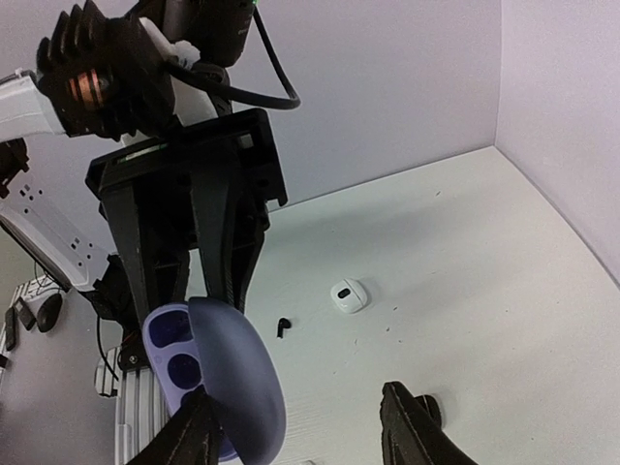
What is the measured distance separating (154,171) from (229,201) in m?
0.04

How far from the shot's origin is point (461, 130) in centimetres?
62.5

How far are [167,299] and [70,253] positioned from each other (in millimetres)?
352

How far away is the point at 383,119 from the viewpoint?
22.88 inches

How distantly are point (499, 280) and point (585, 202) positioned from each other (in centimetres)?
22.3

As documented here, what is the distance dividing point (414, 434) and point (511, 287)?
1.538 feet

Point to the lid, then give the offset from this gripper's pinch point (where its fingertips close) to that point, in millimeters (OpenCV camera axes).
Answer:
(242, 373), offset (-17, -10, -1)

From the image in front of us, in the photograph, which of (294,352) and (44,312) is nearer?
(294,352)

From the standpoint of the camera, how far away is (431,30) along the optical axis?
46.8cm

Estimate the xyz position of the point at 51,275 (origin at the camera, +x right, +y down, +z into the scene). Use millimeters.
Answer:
(-601, 102, 636)

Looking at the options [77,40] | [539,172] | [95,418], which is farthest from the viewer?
[539,172]

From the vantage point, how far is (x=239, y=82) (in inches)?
19.09

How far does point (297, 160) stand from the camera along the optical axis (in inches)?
24.01

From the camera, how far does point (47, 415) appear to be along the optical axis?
0.45m

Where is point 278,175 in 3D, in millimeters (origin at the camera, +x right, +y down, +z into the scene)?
(-13, -30, 170)

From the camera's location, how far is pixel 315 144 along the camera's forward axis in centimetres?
59.4

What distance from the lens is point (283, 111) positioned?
1.763 ft

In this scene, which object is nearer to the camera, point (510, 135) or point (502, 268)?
point (502, 268)
